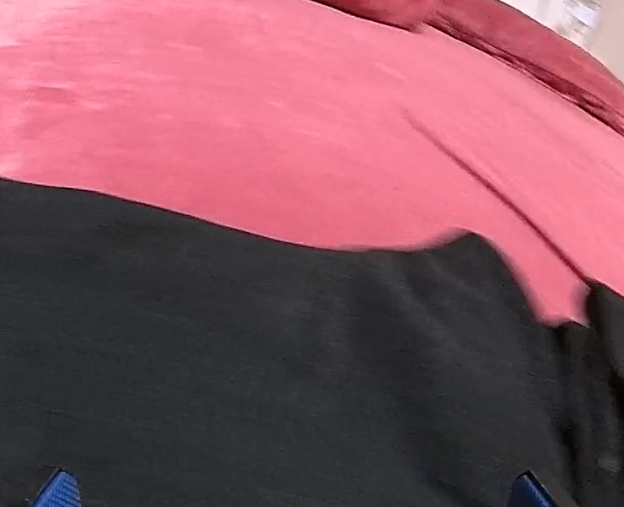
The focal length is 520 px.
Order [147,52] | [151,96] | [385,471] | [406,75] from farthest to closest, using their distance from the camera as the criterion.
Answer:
[406,75]
[147,52]
[151,96]
[385,471]

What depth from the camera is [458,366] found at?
19.2 centimetres

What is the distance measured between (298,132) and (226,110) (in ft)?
0.179

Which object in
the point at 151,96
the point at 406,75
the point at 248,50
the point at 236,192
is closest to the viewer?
the point at 236,192

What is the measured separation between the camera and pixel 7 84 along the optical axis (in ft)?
1.014

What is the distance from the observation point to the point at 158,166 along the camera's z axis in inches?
10.89

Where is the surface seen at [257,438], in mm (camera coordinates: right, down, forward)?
(-16, 55, 148)

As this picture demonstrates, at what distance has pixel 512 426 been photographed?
0.178 metres

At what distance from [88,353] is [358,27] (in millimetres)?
776

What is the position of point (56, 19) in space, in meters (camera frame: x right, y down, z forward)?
(-0.252, -0.244, 0.440)

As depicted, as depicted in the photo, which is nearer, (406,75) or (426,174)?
(426,174)

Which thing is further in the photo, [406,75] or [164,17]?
[406,75]

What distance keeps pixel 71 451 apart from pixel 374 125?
36.9cm

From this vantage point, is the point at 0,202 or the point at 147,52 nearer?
the point at 0,202

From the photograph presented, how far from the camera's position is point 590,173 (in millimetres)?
615

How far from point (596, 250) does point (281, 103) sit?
0.975 ft

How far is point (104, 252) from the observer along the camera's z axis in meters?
0.184

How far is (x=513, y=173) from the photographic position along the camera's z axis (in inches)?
18.65

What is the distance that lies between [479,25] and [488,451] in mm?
1306

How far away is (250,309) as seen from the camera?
18.5 centimetres

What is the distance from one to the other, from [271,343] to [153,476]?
6.6 cm

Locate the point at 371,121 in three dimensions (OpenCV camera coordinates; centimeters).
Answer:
(5.2, -11.5, 43.8)

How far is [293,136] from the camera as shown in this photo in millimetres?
360
